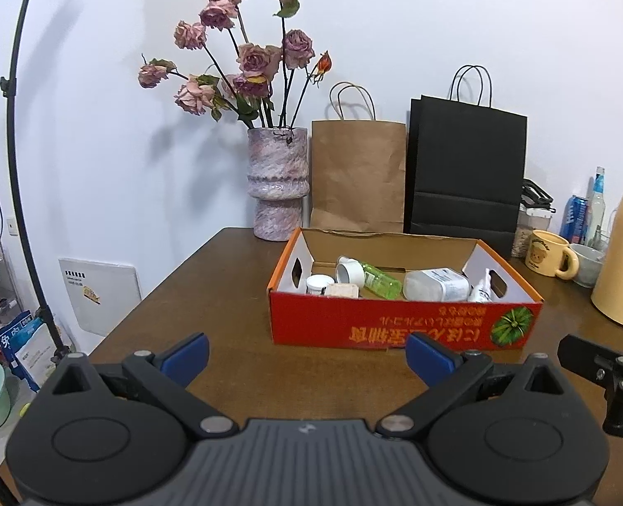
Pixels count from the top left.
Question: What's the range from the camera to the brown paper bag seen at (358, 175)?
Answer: ~634 millimetres

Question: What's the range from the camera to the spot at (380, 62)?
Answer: ~593 millimetres

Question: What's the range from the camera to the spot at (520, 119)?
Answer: ~496 millimetres

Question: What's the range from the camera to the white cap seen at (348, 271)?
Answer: ~431 millimetres

